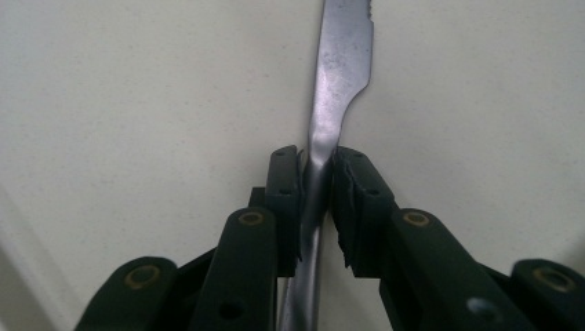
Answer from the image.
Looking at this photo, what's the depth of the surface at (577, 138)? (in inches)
4.5 in
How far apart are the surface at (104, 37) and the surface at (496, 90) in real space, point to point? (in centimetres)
15.4 cm
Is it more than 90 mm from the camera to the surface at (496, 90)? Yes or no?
yes
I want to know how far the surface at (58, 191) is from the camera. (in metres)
0.110 m
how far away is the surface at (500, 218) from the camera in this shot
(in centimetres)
11.0 cm
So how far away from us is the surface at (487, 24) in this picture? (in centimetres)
11.8 cm
